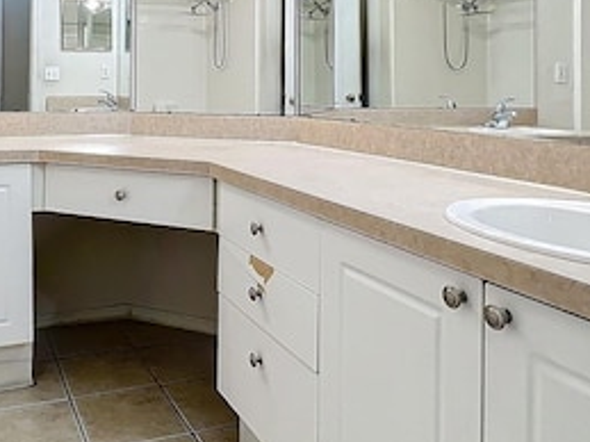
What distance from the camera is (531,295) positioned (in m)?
0.88

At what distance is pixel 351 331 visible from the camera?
49.0 inches

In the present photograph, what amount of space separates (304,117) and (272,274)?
3.23 ft

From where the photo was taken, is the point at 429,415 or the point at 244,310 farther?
the point at 244,310

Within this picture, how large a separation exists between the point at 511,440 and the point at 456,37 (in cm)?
111

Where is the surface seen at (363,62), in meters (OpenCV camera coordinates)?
(0.21, -0.51, 2.04)

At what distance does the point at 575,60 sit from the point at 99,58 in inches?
67.7

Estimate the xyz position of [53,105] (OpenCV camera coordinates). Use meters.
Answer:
(-0.98, -0.46, 2.38)

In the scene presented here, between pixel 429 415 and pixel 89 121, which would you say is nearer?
pixel 429 415

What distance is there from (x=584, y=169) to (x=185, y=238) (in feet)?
5.45

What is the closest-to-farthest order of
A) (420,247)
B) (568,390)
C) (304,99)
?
(568,390) < (420,247) < (304,99)

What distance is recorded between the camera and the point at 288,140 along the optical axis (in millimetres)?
2382

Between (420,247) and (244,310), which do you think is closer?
(420,247)

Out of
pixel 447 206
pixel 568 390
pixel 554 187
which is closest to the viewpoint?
pixel 568 390

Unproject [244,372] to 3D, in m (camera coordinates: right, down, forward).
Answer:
(-0.14, 0.36, 1.67)

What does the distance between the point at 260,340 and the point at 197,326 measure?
1.23 m

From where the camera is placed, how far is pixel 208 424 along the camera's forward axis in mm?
2022

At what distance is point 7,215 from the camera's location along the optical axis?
190cm

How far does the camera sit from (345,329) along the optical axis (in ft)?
4.15

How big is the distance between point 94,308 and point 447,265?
205 cm

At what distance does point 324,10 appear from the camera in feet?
7.21

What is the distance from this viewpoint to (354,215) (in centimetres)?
117

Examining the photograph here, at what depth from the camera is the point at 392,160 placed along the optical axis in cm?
189
